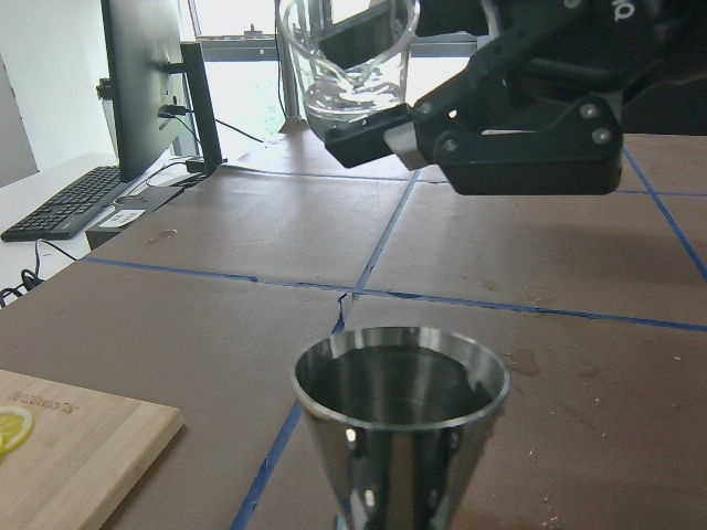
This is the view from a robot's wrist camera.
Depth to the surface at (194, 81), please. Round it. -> It's about 106cm away.
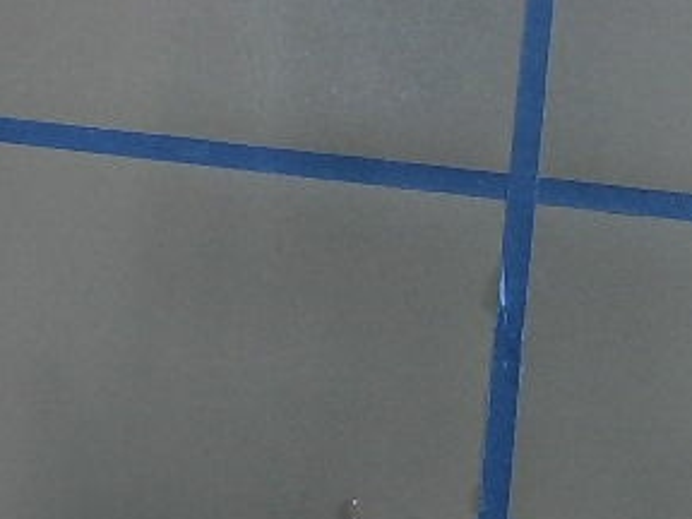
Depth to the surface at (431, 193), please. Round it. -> It's about 41cm away.
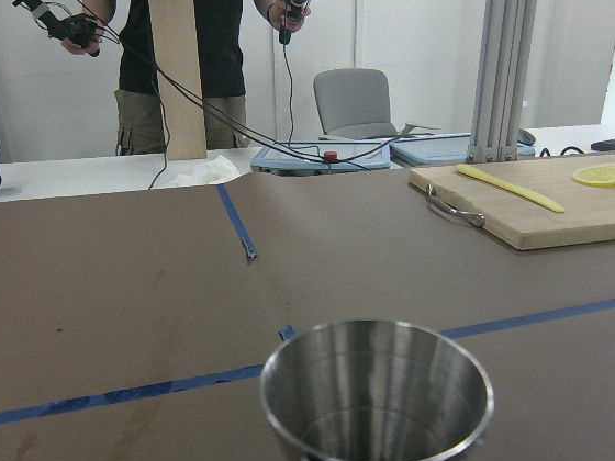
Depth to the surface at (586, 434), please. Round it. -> It's about 25cm away.
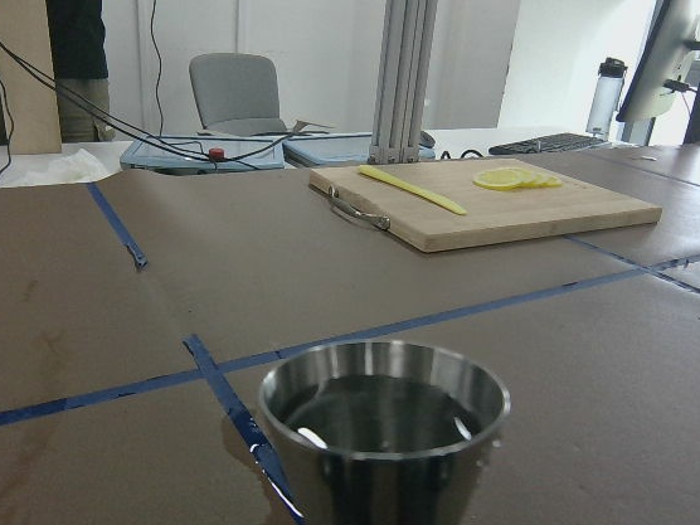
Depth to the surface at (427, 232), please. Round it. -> It's about 52cm away.
